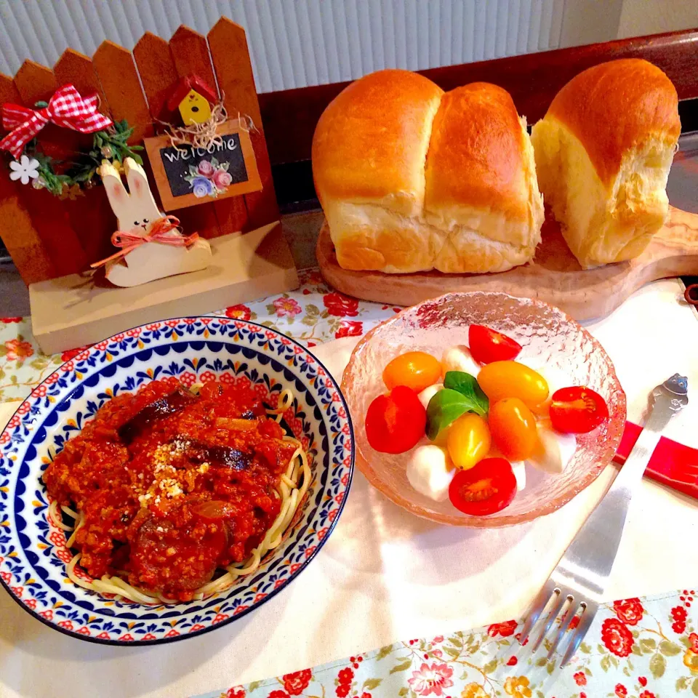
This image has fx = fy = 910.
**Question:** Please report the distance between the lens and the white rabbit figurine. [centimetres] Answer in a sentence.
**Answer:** The white rabbit figurine sits about 56.2 cm away.

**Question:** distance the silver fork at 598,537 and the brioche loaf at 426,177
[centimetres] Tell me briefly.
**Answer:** 22.7 cm or so.

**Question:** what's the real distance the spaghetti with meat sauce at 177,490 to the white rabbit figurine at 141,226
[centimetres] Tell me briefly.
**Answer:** Best guess: 19.4 cm.

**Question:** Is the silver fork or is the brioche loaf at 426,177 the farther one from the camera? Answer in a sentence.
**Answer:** The brioche loaf is farther.

